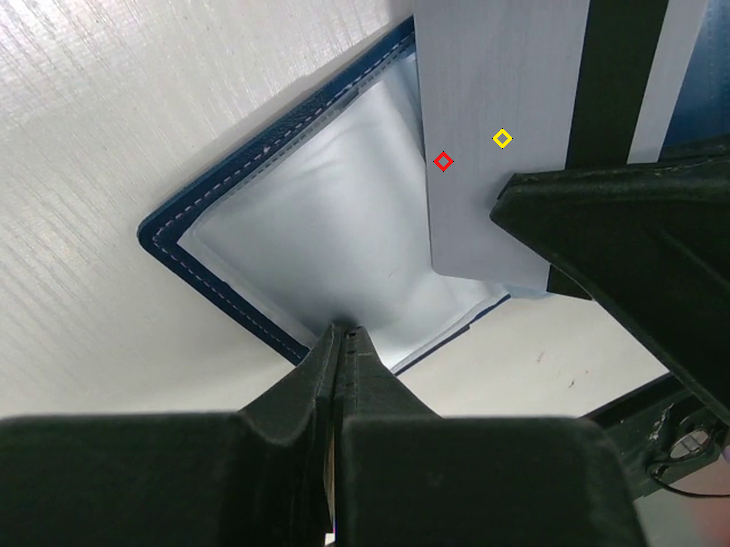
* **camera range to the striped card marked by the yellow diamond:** 0.113 metres
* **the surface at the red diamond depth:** 0.123 metres
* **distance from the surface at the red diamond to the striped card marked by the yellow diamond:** 0.017 metres
